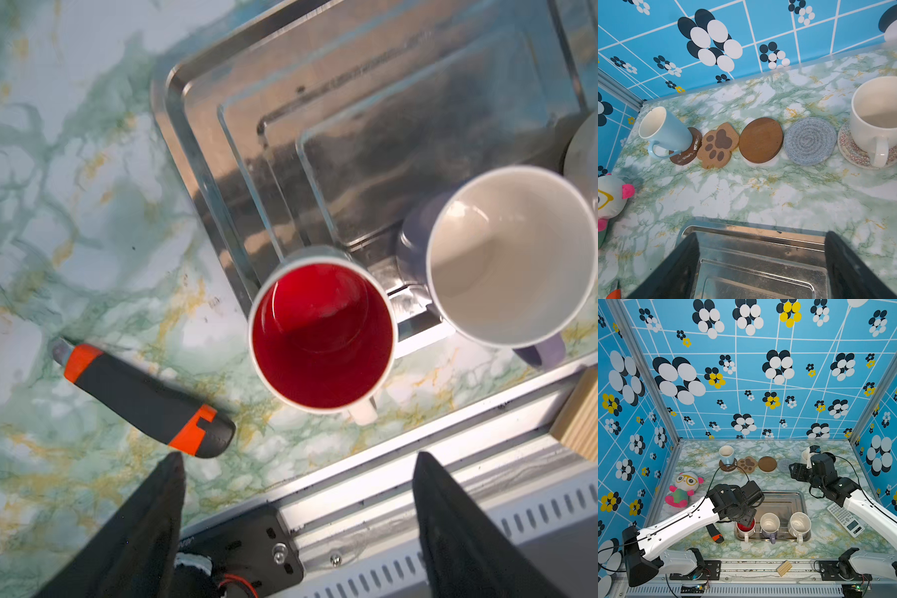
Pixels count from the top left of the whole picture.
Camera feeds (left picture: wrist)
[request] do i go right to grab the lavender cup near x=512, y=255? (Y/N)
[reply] Y.
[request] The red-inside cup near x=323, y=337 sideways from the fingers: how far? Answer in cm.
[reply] 2.6 cm to the right.
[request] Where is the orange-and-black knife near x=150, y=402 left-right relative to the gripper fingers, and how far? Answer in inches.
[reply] Maybe 4.5 in to the left.
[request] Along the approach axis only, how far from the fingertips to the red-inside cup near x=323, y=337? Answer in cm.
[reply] 15.8 cm or so.
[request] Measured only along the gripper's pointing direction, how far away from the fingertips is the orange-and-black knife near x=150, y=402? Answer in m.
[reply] It's 0.136 m.
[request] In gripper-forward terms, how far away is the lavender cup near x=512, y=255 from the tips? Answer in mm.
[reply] Roughly 148 mm ahead of the tips.
